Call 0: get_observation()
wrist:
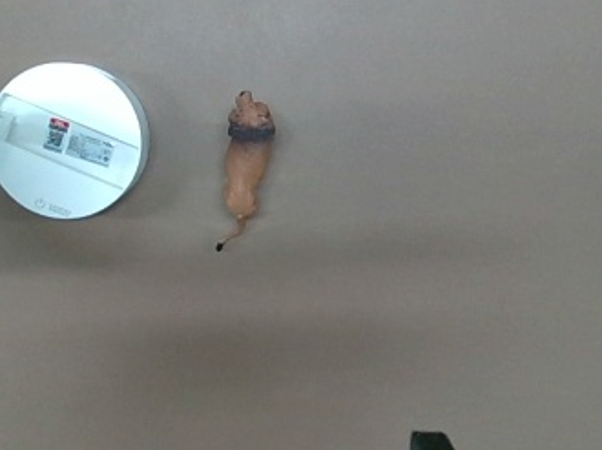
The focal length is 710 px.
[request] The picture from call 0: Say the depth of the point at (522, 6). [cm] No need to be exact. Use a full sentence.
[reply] Looking through the camera, the point at (522, 6) is about 54 centimetres away.
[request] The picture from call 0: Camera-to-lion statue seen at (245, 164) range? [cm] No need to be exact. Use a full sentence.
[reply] Seen from the camera, the lion statue seen at (245, 164) lies at a depth of 50 centimetres.
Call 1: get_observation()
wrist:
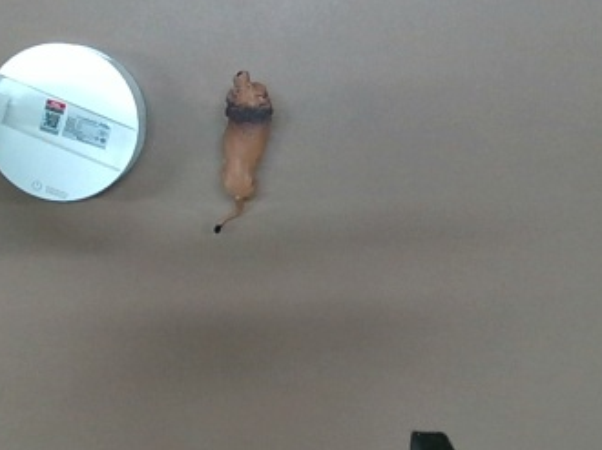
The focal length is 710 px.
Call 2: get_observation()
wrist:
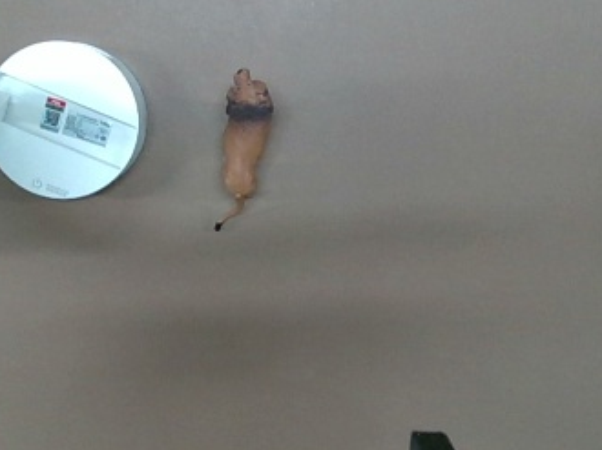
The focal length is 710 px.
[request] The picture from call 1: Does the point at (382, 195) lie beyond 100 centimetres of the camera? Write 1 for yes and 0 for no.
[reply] 0
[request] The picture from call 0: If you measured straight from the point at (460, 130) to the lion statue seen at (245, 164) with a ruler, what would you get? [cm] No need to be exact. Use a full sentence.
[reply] As the crow flies, the point at (460, 130) to the lion statue seen at (245, 164) is 18 centimetres.
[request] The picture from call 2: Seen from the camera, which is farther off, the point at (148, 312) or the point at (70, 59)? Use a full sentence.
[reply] Seen from the camera, of the point at (148, 312) and the point at (70, 59) the further one is the point at (148, 312).
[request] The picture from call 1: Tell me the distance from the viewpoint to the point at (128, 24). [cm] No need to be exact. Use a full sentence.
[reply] The point at (128, 24) lies at roughly 53 centimetres from the camera.
